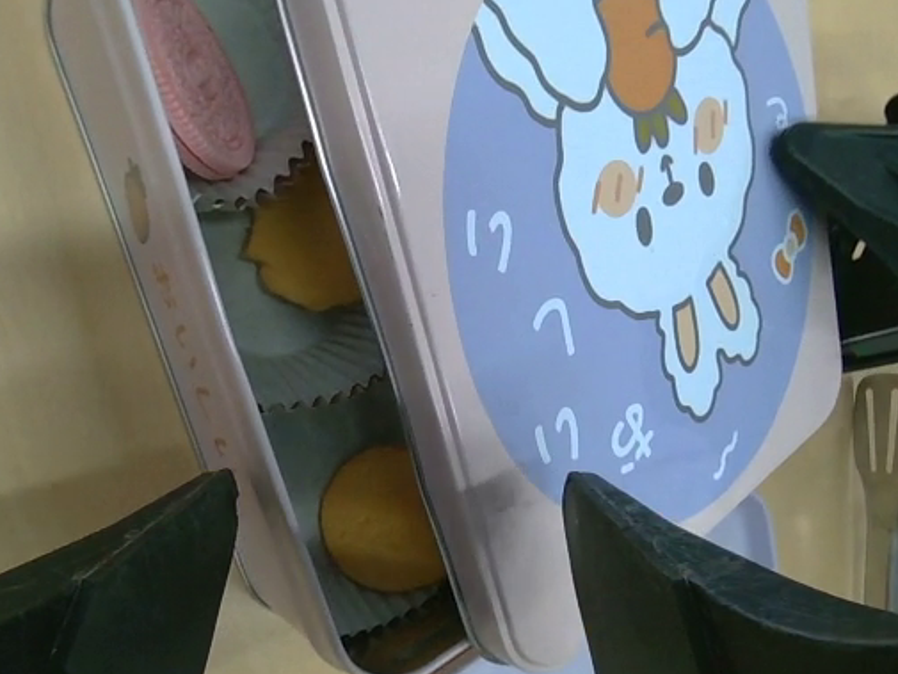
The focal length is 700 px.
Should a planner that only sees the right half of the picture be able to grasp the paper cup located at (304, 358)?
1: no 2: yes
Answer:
1: no
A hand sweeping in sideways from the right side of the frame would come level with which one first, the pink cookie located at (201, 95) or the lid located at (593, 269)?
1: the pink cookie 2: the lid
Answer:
2: the lid
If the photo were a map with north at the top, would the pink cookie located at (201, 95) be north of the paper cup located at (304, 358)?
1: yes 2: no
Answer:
1: yes
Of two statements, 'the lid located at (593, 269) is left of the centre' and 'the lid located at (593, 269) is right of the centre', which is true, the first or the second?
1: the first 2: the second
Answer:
2: the second
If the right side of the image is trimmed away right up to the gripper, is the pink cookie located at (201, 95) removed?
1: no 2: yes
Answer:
1: no
